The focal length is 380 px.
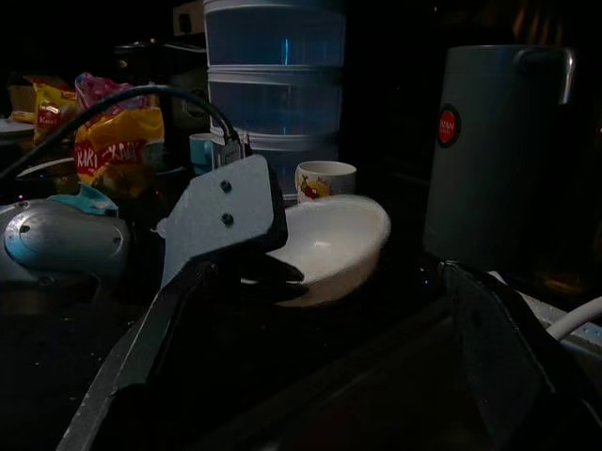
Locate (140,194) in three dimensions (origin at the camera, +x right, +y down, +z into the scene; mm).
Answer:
(-281, -37, 652)

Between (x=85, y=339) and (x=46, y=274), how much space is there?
0.423 feet

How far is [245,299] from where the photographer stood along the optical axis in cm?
26.3

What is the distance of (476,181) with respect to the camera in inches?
16.27

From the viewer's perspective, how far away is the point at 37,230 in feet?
0.636

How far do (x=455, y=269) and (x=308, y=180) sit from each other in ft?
1.423

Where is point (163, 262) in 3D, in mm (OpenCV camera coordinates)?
(-78, 26, 212)

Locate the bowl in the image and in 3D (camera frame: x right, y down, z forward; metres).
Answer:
(334, 242), at (0.033, 0.027, 0.386)

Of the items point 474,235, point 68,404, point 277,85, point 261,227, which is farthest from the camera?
point 277,85

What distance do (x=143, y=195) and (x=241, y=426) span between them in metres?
0.491

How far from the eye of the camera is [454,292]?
0.096 m

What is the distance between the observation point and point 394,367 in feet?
1.149

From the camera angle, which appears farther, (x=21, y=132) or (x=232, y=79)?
(x=21, y=132)

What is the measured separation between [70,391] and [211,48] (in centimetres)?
53.5

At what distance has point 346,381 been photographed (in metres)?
0.313

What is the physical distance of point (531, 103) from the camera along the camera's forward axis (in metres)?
0.373

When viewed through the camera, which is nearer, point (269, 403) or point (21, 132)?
point (269, 403)

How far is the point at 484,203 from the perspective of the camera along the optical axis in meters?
0.417
